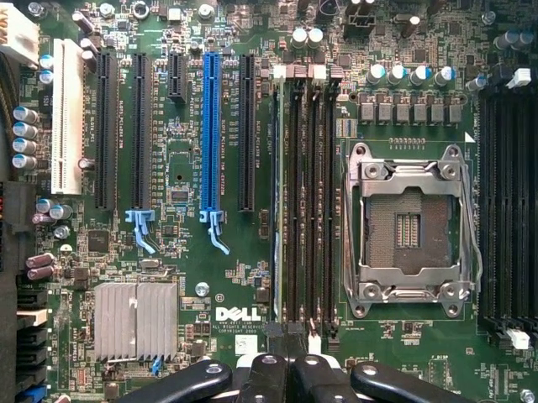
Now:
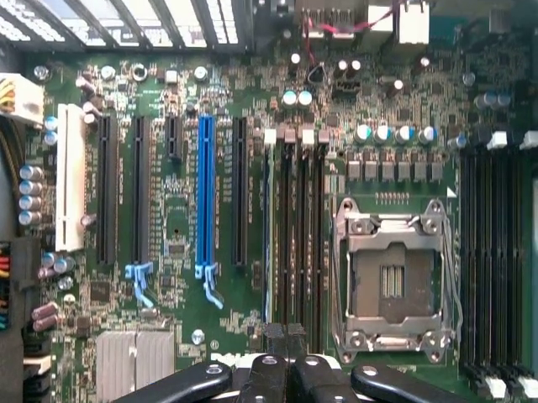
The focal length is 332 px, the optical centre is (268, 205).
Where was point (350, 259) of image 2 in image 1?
[363, 205]
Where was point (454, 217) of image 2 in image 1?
[472, 163]
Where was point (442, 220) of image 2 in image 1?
[460, 165]
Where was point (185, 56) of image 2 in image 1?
out of view
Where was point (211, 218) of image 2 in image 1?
[216, 162]
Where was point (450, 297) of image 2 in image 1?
[469, 247]
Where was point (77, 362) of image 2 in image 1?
[75, 315]
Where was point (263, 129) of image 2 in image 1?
[271, 69]
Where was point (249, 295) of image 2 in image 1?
[256, 244]
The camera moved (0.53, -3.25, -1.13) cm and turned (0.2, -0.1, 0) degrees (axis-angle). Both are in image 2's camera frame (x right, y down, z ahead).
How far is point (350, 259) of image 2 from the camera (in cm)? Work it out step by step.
Same point in image 1: (363, 205)
Lens distortion: small
With the camera's turn undone = (363, 205) rotated by (-0.2, 0.1, 0) degrees = (364, 206)
Disparity in y = 206 - 259 = -53 px
Pixels from centre = 206 - 205 = 1 px
Depth = (focal length × move down - pixels from centre × move ahead) / disparity = (332 × (-3.25) - 1 × (-1.13)) / (-53) = (-1079 - (-1.13)) / (-53) = -1077.87 / (-53) = 20.3 cm
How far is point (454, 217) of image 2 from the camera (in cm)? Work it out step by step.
Same point in image 1: (472, 163)
Lens distortion: small
With the camera's turn undone = (472, 163) rotated by (-0.2, 0.1, 0) degrees = (473, 164)
Disparity in y = 164 - 217 = -53 px
Pixels from centre = 164 - 205 = -41 px
Depth = (focal length × move down - pixels from centre × move ahead) / disparity = (332 × (-3.25) - (-41) × (-1.13)) / (-53) = (-1079 - 46.33) / (-53) = -1125.33 / (-53) = 21.2 cm
